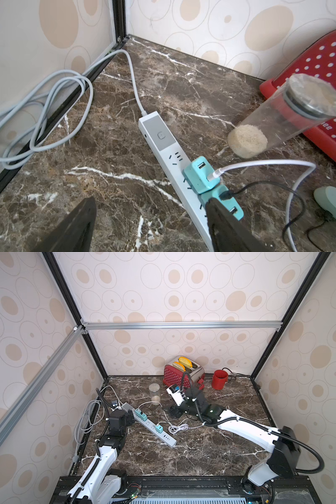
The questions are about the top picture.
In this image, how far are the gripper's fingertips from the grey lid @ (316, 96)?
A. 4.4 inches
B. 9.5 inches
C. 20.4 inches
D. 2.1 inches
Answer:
B
